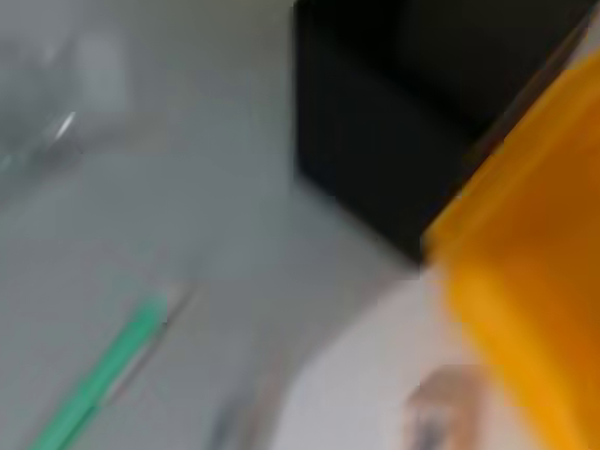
Q1. What is the true 3D distance from the spot at 142,278 to the spot at 187,184?
(a) 3 cm
(b) 4 cm
(c) 11 cm
(d) 7 cm
A1. (b) 4 cm

Q2. As seen in the photo, which lies farther from the camera: the spot at 187,184 or the spot at 545,23?
(a) the spot at 545,23
(b) the spot at 187,184
A2. (b) the spot at 187,184

Q3. How far off is the spot at 562,49 from whoever took this picture?
(a) 24 cm
(b) 12 cm
(c) 99 cm
(d) 49 cm
A3. (a) 24 cm

Q4. Seen from the camera, which is farther off, the spot at 498,137 or the spot at 142,278?
(a) the spot at 142,278
(b) the spot at 498,137
A4. (a) the spot at 142,278

Q5. The spot at 350,351 is how far from the camera?
(a) 32 cm
(b) 69 cm
A5. (a) 32 cm

